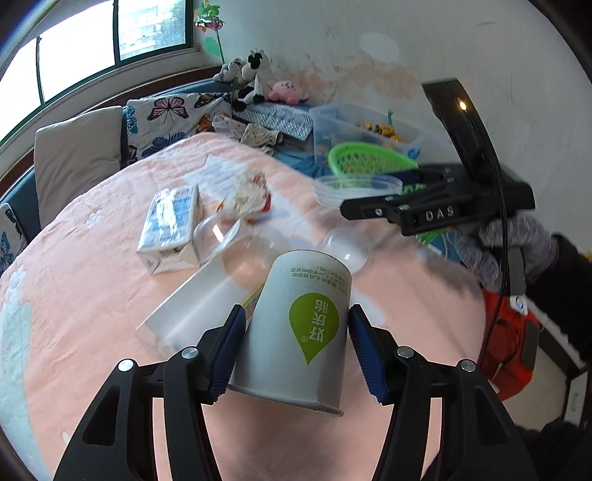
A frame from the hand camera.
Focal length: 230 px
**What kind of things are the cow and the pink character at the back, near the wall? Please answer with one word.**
Plushies

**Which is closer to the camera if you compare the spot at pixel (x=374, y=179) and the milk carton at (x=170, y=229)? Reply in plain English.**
Out of the spot at pixel (x=374, y=179) and the milk carton at (x=170, y=229), closest to the camera is the milk carton at (x=170, y=229).

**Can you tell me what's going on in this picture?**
A black gripper is holding a white cup with a green leaf design over a table covered in a pale pink cloth. Other items such as a carton, a crumpled wrapper and clear containers sit on the table, while a gloved hand holds a second black device on the right. Behind the table are cushions, soft toys and a window.

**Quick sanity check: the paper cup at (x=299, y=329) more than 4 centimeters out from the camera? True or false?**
true

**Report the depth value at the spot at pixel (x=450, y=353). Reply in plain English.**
The distance from the camera to the spot at pixel (x=450, y=353) is 18 centimeters.

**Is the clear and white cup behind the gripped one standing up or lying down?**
It is lying on its side on the table.

